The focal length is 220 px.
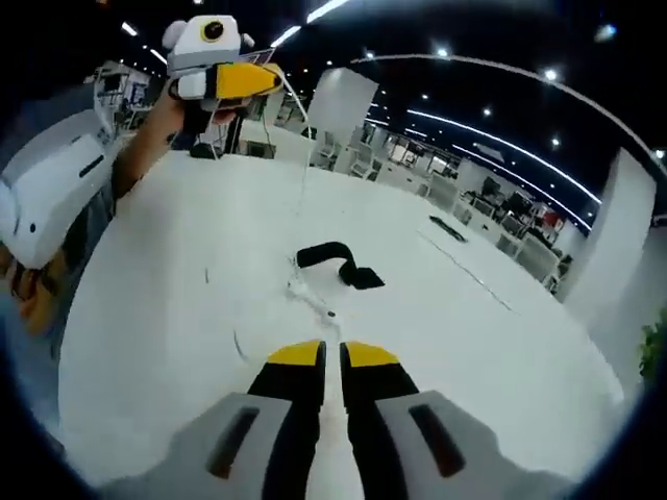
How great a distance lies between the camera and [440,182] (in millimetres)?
2190

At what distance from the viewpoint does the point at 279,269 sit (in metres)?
0.221

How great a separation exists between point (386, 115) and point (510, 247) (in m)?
4.769

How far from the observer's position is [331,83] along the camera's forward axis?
3.882 m

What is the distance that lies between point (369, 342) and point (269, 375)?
0.118m

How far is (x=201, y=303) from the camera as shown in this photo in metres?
0.148

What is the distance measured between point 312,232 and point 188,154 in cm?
48.9

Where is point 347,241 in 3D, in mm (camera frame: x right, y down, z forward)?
(22, -9, 330)

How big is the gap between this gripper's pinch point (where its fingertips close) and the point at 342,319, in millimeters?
62

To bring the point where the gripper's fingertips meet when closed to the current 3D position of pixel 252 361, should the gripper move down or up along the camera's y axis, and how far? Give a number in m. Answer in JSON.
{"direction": "down", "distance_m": 0.021}

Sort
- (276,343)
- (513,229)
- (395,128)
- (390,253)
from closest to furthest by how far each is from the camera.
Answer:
(276,343)
(390,253)
(513,229)
(395,128)

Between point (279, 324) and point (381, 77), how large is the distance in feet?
17.888

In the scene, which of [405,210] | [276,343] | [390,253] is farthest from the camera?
[405,210]

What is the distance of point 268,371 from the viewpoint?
0.078 m

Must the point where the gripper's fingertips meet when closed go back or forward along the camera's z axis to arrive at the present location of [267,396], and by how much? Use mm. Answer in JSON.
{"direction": "back", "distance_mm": 65}

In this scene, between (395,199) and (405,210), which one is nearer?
(405,210)

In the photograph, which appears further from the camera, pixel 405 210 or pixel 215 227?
pixel 405 210

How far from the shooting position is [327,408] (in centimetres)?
11.2

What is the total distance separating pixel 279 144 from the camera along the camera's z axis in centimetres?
195.9

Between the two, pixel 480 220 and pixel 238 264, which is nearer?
pixel 238 264

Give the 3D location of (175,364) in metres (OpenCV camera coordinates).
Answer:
(-0.099, 0.074, 0.098)

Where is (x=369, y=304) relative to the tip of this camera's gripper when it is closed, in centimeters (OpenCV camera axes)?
(2.6, 0.3, 9.0)

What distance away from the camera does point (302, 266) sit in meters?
0.228

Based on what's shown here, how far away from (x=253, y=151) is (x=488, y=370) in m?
2.539

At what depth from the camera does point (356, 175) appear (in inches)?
137.70

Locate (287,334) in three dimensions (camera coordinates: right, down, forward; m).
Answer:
(-0.034, 0.067, 0.156)

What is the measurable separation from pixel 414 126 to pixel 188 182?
6039 mm
